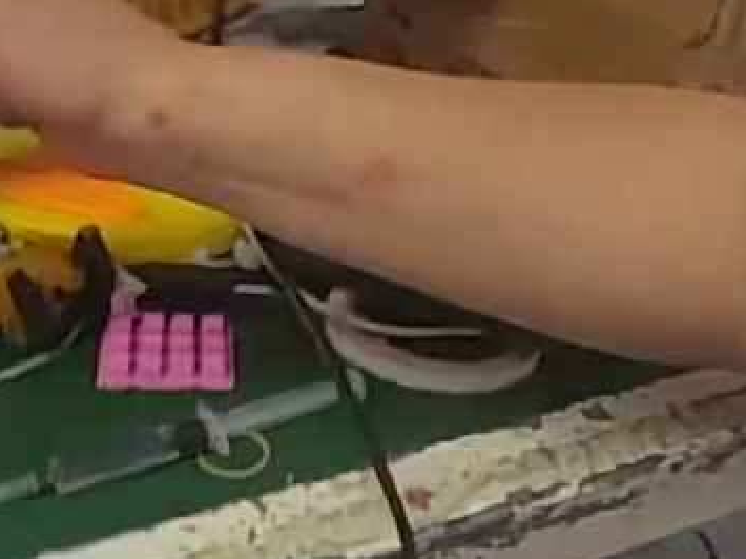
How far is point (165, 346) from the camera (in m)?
0.541
